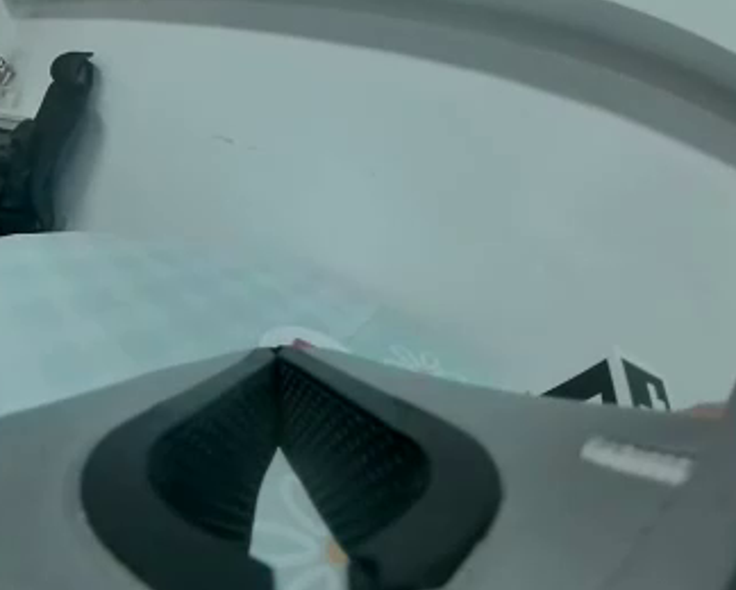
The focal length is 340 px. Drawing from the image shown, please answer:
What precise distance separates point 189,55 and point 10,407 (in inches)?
43.95

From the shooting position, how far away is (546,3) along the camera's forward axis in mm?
541

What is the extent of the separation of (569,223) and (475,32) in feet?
1.55

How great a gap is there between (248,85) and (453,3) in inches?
23.53

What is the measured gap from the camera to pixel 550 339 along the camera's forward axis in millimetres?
807

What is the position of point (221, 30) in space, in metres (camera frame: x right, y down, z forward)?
(-0.416, -0.808, 0.773)

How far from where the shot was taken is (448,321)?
0.85m

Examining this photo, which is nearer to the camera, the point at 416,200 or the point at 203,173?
the point at 416,200

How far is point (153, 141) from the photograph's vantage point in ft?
3.07

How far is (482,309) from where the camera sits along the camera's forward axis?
2.717 feet

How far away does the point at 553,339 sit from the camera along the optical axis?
0.81 metres

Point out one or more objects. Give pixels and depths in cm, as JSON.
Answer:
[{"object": "office chair", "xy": [57, 121], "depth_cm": 86.1}]

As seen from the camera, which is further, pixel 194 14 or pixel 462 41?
pixel 194 14

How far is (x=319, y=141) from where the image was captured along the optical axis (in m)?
0.81

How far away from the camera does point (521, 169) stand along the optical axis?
72.8cm

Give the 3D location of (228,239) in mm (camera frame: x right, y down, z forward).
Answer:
(-407, -153, 950)

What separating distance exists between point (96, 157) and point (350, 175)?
3.616 ft

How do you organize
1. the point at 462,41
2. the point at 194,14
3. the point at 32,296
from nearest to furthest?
the point at 32,296
the point at 462,41
the point at 194,14
